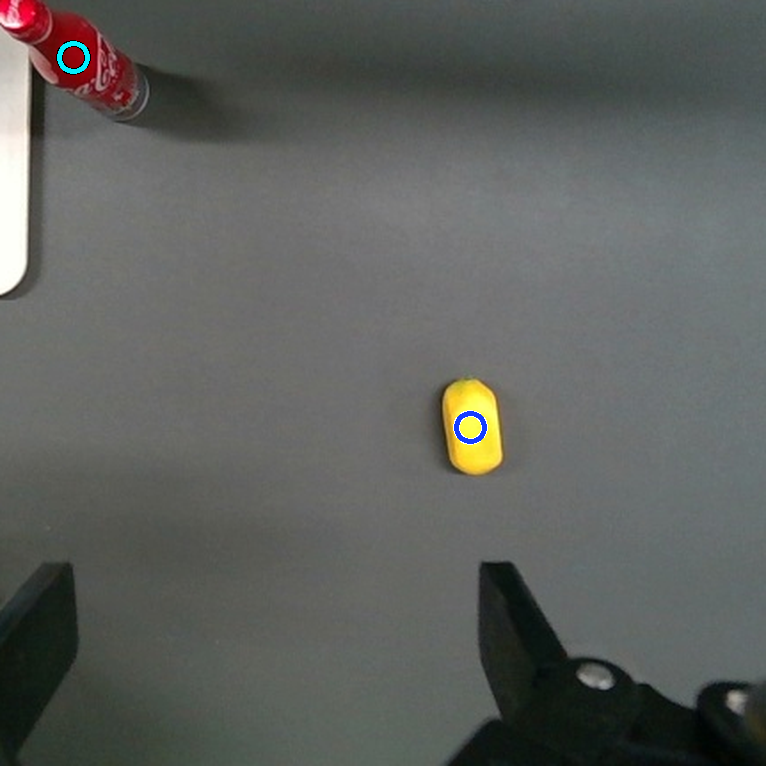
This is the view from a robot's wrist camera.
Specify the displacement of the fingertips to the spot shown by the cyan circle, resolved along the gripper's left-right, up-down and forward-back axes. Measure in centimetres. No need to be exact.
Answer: left: 16 cm, up: 20 cm and forward: 34 cm
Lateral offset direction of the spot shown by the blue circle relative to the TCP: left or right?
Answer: right
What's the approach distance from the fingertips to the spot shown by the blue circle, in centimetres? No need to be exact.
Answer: 40 cm
